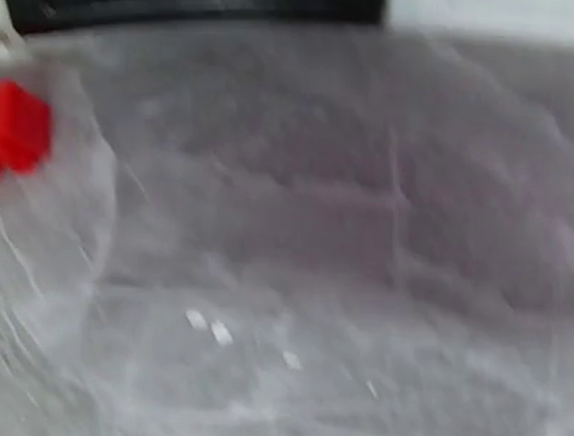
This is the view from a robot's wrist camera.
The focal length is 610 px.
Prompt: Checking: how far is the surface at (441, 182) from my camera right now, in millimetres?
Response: 186 mm.

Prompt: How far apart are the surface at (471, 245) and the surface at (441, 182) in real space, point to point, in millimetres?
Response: 22 mm.

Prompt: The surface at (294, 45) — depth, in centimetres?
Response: 19.8 cm.

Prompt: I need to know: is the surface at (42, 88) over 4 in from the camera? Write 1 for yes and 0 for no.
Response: 1

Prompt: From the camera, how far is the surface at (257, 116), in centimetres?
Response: 19.6 cm.

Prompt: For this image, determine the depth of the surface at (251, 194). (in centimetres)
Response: 19.3 cm.

